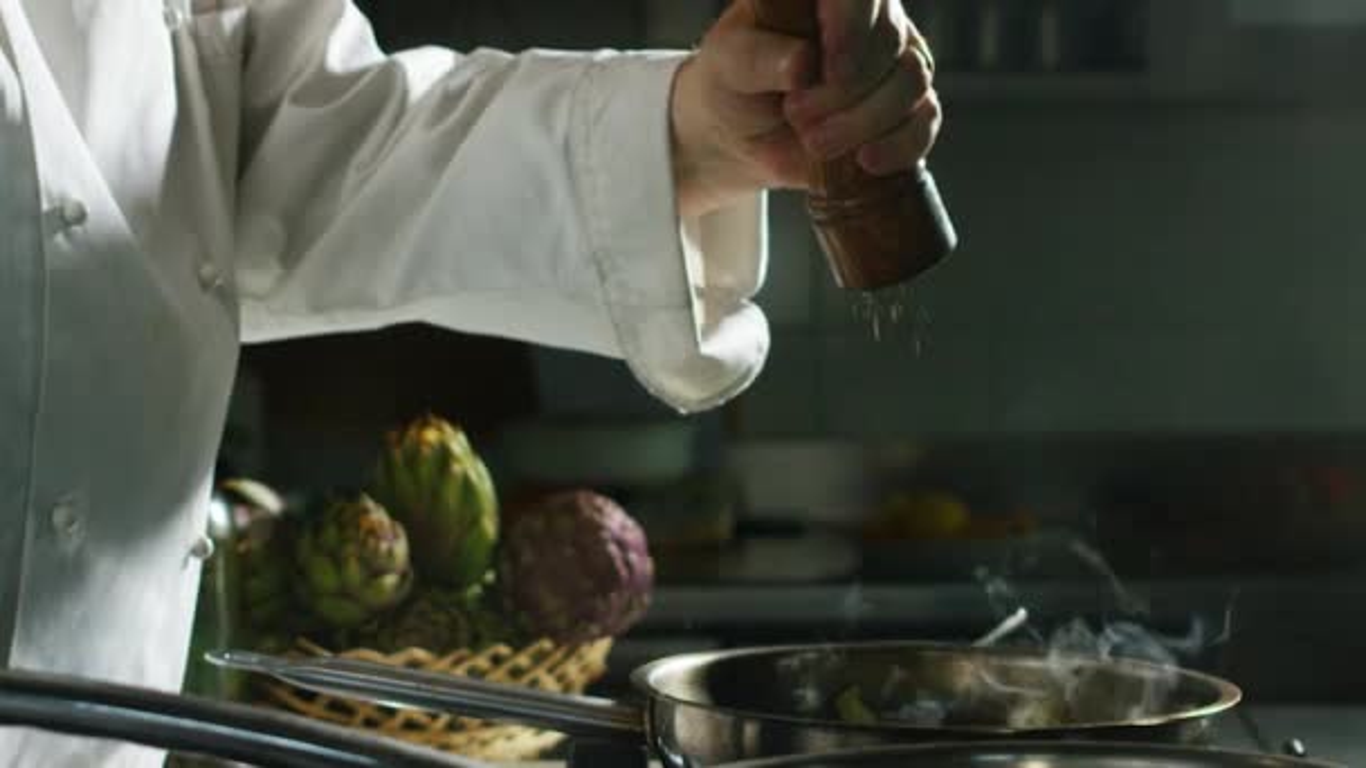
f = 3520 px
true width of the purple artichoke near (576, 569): 0.09 m.
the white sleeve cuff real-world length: 0.17 m.
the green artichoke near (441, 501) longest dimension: 0.10 m.
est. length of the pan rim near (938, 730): 0.24 m.
